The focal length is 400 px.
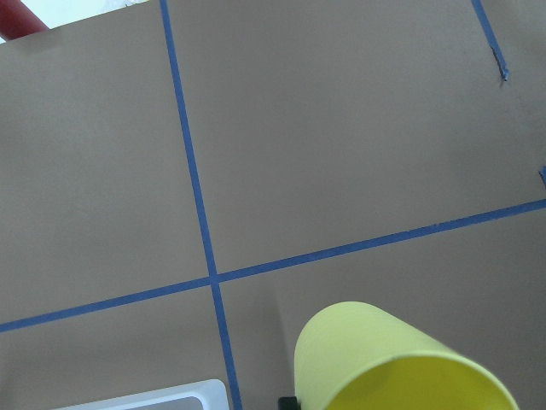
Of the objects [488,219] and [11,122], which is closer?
[488,219]

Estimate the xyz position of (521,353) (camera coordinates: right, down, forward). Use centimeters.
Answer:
(26.2, 15.4, 41.7)

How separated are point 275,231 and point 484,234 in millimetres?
236

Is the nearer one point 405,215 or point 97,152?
point 405,215

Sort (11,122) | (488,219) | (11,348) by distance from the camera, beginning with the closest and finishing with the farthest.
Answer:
(488,219) < (11,348) < (11,122)

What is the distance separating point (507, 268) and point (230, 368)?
326 mm

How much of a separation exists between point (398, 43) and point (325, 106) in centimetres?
12.5

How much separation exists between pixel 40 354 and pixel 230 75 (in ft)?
1.378

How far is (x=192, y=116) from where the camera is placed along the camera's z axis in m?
0.519

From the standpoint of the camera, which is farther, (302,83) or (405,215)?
(302,83)

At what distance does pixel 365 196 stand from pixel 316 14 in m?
0.256

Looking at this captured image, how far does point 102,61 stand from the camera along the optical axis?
552mm

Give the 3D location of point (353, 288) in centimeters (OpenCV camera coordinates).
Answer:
(9.1, 9.2, 45.1)

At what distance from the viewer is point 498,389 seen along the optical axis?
0.166 m

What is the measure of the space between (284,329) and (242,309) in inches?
2.09

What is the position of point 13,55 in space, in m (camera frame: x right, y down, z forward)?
(-0.378, -0.221, 0.572)

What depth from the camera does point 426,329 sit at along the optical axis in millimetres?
434

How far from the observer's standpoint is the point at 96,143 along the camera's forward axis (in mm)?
527

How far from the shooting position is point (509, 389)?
0.411 m

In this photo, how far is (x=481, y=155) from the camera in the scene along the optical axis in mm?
464

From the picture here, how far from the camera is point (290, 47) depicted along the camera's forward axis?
52.2 centimetres

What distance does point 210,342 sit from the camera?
458 millimetres

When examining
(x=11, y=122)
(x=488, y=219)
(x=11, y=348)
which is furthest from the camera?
(x=11, y=122)
